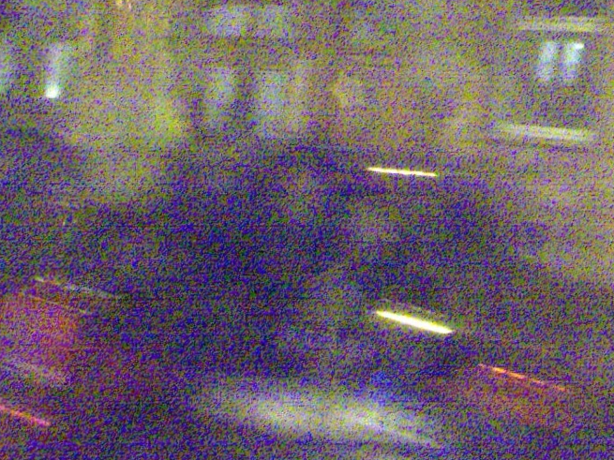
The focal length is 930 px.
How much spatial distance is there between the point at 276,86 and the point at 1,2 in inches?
328

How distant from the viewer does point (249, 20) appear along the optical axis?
17.8 meters

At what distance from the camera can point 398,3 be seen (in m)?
16.1

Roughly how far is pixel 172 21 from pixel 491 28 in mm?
6527

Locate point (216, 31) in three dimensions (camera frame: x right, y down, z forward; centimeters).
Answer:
(-158, -350, 1733)

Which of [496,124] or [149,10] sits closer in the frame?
[496,124]

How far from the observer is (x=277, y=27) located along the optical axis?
18.4 meters

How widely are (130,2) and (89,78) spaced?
5.40 feet

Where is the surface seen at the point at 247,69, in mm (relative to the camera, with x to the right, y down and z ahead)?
(-957, -2662, 16282)

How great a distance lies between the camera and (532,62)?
47.2ft

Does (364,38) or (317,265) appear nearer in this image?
(317,265)

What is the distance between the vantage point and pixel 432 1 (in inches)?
618

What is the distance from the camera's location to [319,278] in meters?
2.61

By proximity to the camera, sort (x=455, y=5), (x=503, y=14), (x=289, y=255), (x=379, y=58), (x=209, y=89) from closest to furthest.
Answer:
(x=289, y=255) < (x=503, y=14) < (x=379, y=58) < (x=455, y=5) < (x=209, y=89)

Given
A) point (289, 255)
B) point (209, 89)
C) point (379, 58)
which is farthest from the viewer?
point (209, 89)

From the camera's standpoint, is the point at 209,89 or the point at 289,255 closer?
the point at 289,255

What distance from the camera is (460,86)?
13135mm

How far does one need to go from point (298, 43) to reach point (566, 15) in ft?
15.0

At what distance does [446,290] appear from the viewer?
2.44 metres

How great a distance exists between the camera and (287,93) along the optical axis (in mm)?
15326

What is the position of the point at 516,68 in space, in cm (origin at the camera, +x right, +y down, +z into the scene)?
(321, -239, 1386)

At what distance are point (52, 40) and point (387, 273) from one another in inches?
732

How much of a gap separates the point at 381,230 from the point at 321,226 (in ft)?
0.63
